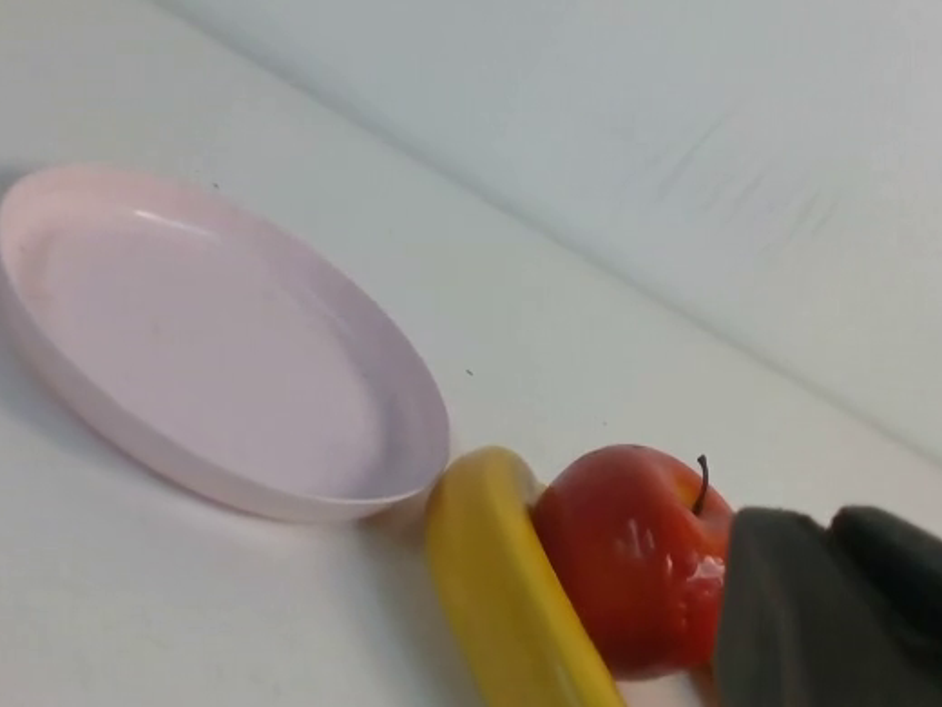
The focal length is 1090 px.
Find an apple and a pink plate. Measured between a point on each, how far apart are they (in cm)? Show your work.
Apple: pixel (633, 553), depth ≈ 34.9 cm
Pink plate: pixel (216, 336), depth ≈ 42.2 cm
Gap across the image ≈ 16.1 cm
Depth gap = 42.2 - 34.9 = 7.3 cm
Total distance = √(gap across the image² + depth gap²) = √(16.1² + 7.3²) = 17.7 cm
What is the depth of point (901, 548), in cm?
10.1
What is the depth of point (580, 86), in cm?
73.3
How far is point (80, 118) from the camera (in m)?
0.52
